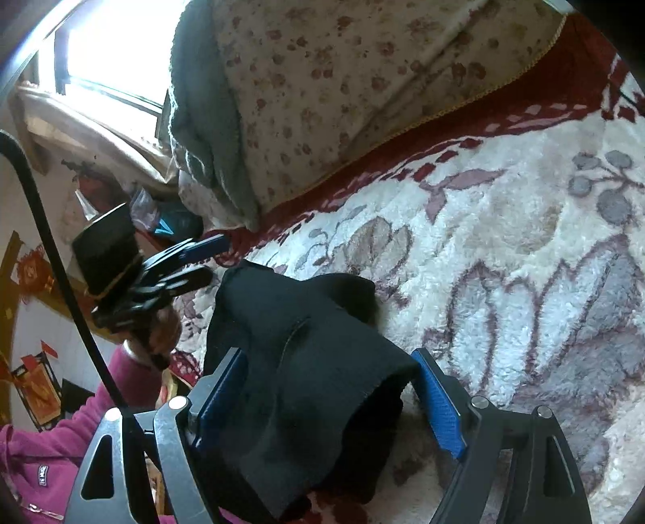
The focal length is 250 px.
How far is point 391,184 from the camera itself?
0.242 m

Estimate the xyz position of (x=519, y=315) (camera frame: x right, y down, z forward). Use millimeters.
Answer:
(95, 15, 93)

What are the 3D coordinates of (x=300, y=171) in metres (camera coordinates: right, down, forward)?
(-0.048, -0.231, 0.466)

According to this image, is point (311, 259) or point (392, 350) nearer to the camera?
point (392, 350)

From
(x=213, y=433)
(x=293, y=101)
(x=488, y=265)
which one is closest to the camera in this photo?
(x=213, y=433)

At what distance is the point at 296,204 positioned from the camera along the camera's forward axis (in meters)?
0.504

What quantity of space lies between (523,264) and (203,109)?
0.701 meters

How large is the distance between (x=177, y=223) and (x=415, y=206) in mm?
1228

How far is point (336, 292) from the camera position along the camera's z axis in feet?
0.530

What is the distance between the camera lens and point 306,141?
408mm

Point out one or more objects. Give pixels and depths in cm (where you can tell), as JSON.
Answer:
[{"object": "black pants", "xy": [306, 362]}, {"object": "floral blanket", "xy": [504, 250], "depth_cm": 11.3}]

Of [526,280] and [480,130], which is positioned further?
[480,130]

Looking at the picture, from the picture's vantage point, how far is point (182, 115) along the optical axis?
1.576 feet

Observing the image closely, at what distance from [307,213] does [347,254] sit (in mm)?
219

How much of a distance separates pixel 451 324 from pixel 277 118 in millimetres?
494

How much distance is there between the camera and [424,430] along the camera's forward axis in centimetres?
9.8

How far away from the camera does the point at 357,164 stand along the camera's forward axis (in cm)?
36.6

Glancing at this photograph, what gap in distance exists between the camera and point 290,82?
0.346 meters
